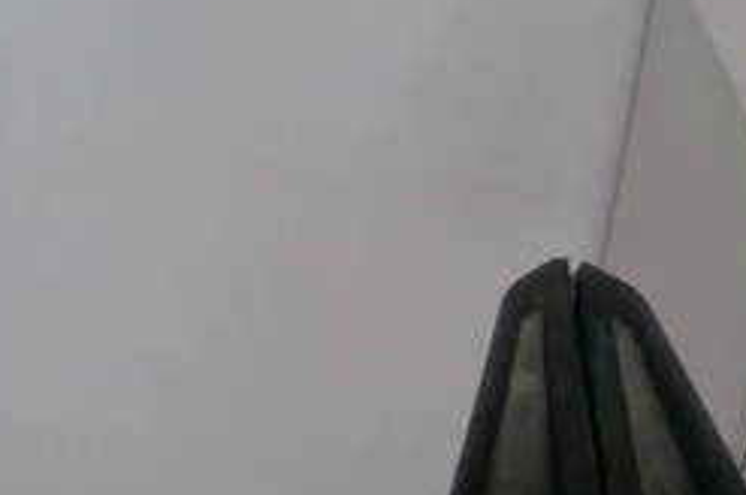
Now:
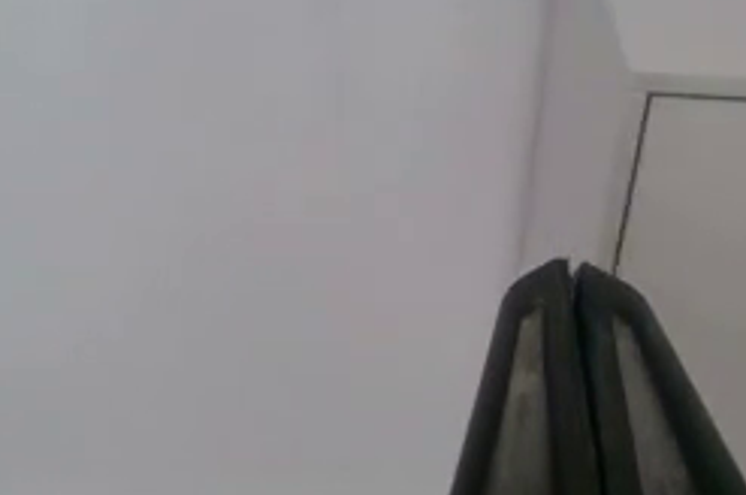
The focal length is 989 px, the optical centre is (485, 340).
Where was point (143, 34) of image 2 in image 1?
[172, 116]
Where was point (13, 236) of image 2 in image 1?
[23, 330]
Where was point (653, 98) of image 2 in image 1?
out of view
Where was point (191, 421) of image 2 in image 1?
out of view
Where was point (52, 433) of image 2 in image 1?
out of view
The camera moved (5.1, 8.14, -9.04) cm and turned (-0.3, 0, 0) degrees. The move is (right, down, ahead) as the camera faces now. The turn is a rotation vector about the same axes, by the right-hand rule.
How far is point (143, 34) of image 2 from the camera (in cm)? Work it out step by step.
Match in image 1: (172, 116)
Lens distortion: small
Corrected for the turn = (172, 116) rotated by (0.3, 0, 0) degrees = (172, 111)
Shift in y = 111 - 34 = 77 px
Pixels from centre = 111 - 340 = -229 px
Depth = (focal length × move down - pixels from centre × move ahead) / shift = (989 × 8.14 - (-229) × (-9.04)) / 77 = (8050.46 - 2070.16) / 77 = 5980.3 / 77 = 77.7 cm
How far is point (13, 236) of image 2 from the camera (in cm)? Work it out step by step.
Match in image 1: (23, 330)
Lens distortion: small
Corrected for the turn = (23, 330) rotated by (0.3, 0, 0) degrees = (23, 325)
Shift in y = 325 - 236 = 89 px
Pixels from centre = 325 - 340 = -15 px
Depth = (focal length × move down - pixels from centre × move ahead) / shift = (989 × 8.14 - (-15) × (-9.04)) / 89 = (8050.46 - 135.6) / 89 = 7914.86 / 89 = 88.9 cm
